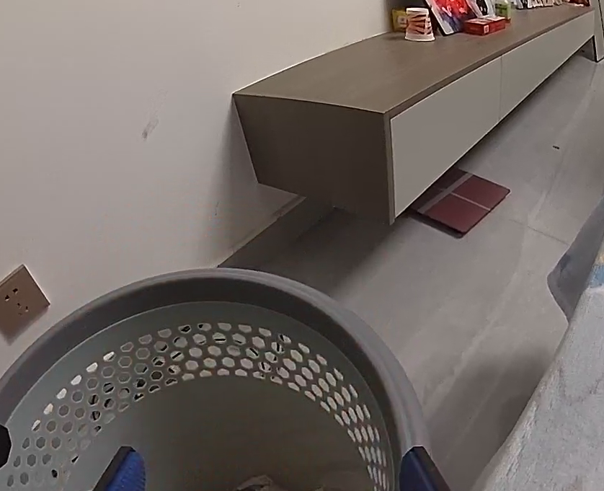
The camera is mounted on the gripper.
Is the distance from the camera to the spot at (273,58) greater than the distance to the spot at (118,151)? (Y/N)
Y
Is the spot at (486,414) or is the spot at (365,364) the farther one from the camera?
the spot at (486,414)
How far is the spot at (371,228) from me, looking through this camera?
1.046m
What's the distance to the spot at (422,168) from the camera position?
0.768m
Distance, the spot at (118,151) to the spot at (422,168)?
0.511m
